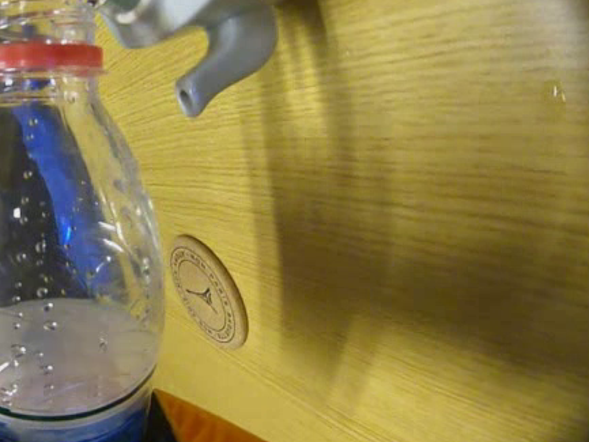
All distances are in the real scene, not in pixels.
Euclidean pixel (75,181)–pixel (312,284) ... 19.0 centimeters.
pixel (75,181) distance to camera ... 8.2 centimeters.
pixel (18,52) to pixel (45,180) dist ... 3.4 centimeters.
closer to camera (pixel (298,328) vs pixel (18,52)) ... Pixel (18,52).
pixel (312,284) range from camera ... 25.6 centimeters.
